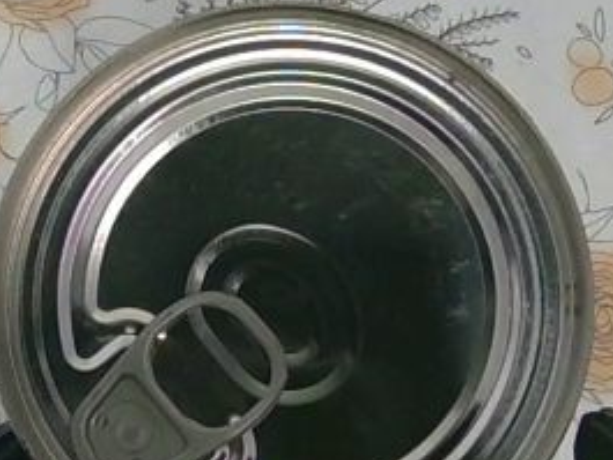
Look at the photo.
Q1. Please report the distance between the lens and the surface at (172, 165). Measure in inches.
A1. 5.2in

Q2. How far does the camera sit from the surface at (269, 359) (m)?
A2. 0.127m

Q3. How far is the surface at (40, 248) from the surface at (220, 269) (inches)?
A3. 1.0in

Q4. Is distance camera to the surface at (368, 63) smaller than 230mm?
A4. yes

